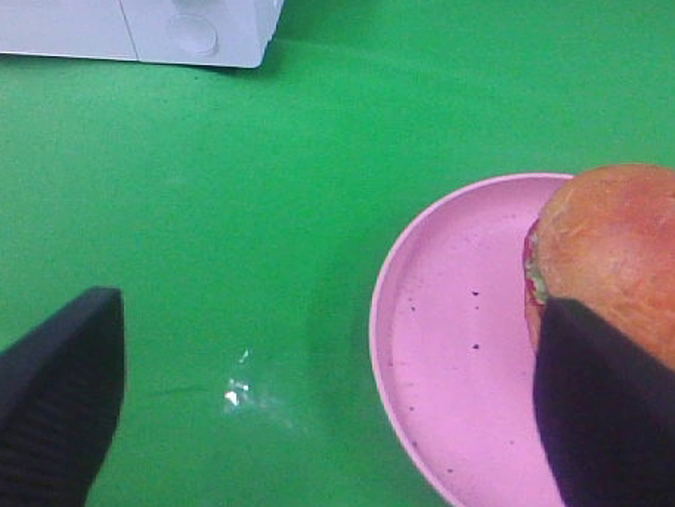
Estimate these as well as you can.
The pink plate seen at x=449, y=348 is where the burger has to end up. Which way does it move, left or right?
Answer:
Left.
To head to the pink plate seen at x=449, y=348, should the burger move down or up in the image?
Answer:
Down.
